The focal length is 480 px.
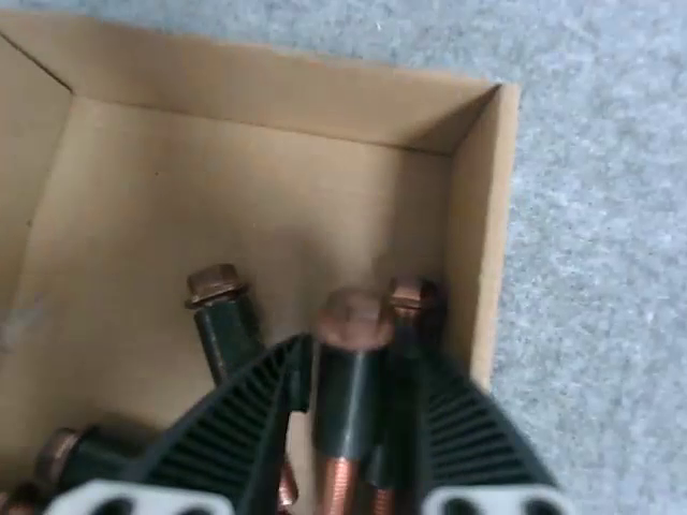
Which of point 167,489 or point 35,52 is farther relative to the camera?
point 35,52

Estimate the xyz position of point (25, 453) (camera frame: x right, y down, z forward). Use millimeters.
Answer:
(-107, 63, 156)

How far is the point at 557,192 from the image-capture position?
0.170 meters

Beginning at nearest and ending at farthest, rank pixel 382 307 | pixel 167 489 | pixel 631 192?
pixel 167 489 → pixel 382 307 → pixel 631 192

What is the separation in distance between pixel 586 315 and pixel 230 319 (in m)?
0.116

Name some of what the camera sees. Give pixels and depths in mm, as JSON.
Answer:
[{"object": "cardboard box", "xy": [478, 247], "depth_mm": 124}, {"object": "sleeved bolt", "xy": [349, 413], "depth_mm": 122}]

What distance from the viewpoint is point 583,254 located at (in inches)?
6.51

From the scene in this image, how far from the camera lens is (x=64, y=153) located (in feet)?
0.569

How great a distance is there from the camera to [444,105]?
0.135m

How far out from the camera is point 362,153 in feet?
0.559

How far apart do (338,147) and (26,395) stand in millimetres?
133

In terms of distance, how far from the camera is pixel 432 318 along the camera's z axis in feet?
0.483

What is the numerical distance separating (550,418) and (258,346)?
3.78 inches

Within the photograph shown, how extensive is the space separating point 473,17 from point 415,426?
155mm

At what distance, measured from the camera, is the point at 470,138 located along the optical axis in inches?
5.79

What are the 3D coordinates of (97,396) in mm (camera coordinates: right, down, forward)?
(-85, 45, 159)

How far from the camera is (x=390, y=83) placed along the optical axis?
0.421 ft
